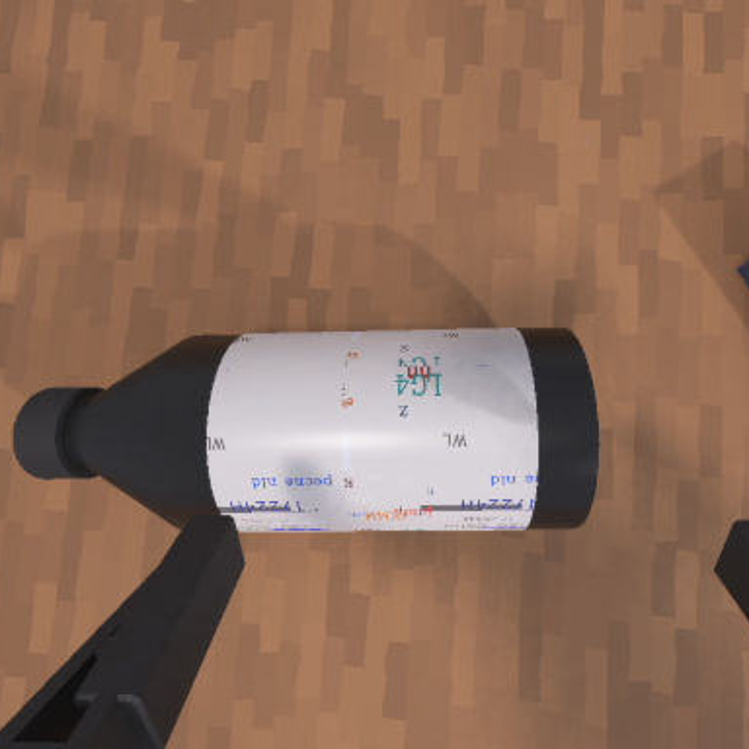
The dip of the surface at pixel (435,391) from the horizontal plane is 19°.
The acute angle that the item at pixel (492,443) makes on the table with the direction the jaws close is 1°.
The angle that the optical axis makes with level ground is 82°.
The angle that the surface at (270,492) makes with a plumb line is 60°.
